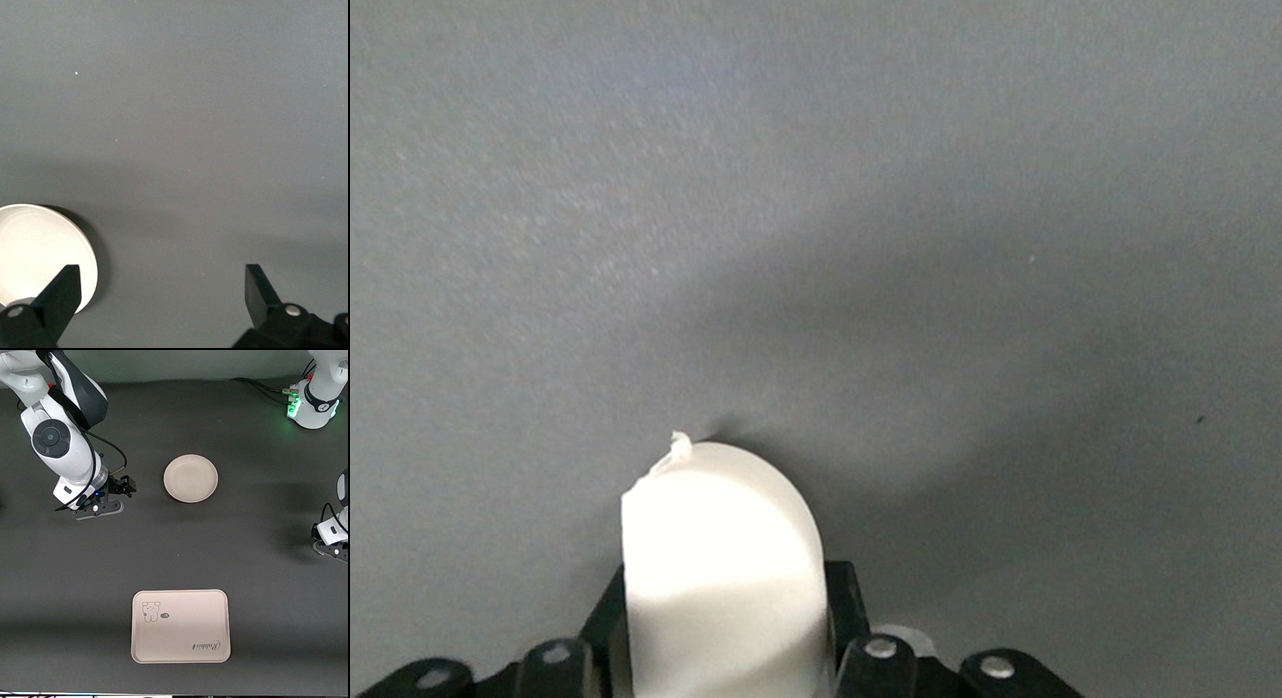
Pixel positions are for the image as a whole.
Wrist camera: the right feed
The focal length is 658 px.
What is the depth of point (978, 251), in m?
0.15
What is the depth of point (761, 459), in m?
0.17
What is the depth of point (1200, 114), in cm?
14.8
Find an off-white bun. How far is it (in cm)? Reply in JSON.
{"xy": [721, 593], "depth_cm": 13.5}
